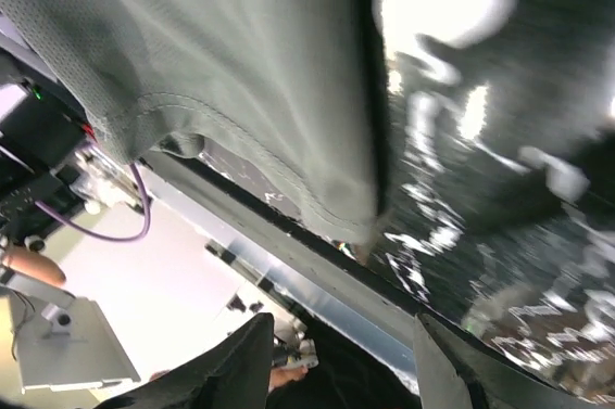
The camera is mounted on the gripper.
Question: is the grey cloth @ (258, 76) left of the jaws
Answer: Yes

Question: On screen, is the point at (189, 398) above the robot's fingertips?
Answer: No

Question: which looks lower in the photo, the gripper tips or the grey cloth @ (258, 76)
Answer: The gripper tips

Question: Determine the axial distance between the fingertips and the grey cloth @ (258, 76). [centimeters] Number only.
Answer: 3.6

